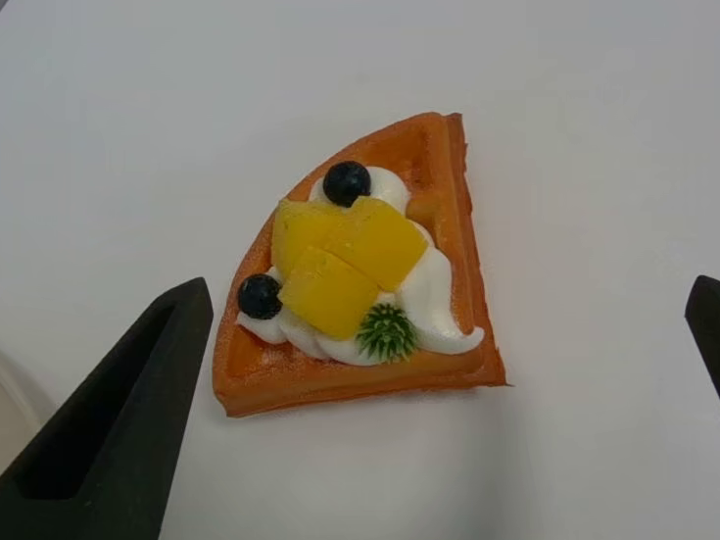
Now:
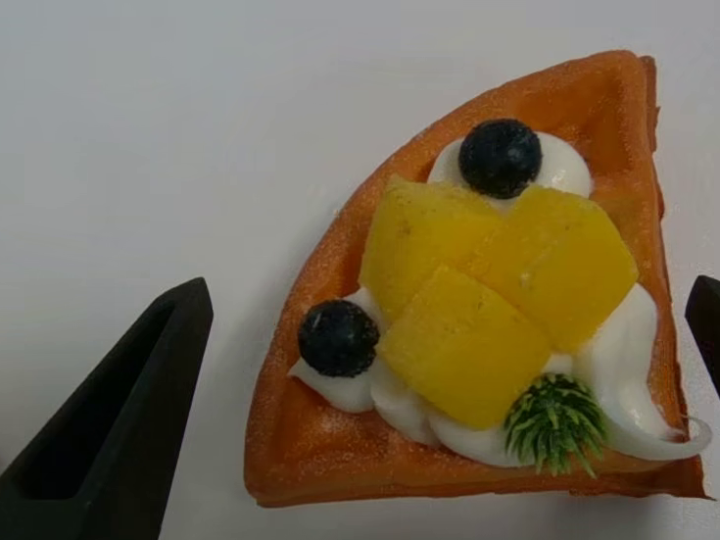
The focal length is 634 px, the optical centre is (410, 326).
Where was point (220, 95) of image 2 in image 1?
[195, 160]
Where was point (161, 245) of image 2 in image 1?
[160, 263]
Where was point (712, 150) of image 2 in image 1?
[522, 167]
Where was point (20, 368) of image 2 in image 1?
[70, 353]
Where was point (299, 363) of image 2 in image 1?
[240, 315]
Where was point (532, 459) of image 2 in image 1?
[378, 356]
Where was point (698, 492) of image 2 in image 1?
[502, 381]
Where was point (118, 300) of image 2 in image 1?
[133, 302]
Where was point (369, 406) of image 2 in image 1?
[283, 336]
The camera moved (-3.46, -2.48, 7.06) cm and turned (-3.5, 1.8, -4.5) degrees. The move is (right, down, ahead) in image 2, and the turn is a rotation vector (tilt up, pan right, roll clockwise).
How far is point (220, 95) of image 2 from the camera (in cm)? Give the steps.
Match in image 1: (195, 160)
Lens distortion: small
Without the rotation = (195, 160) rotated by (3.5, -1.8, 4.5) degrees = (184, 98)
Shift in x = 184 - 220 = -36 px
Pixels from centre = 184 - 410 = -226 px
Depth = (focal length × move right - pixels from centre × move ahead) / shift = (634 × (-3.46) - (-226) × 7.06) / (-36) = (-2193.64 - (-1595.56)) / (-36) = -598.08 / (-36) = 16.6 cm
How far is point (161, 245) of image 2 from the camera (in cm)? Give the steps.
Match in image 1: (160, 263)
Lens distortion: small
Without the rotation = (160, 263) rotated by (3.5, -1.8, 4.5) degrees = (142, 202)
Shift in y = 202 - 245 = -43 px
Pixels from centre = 202 - 326 = -124 px
Depth = (focal length × move down - pixels from centre × move ahead) / shift = (634 × (-2.48) - (-124) × 7.06) / (-43) = (-1572.32 - (-875.44)) / (-43) = -696.88 / (-43) = 16.2 cm
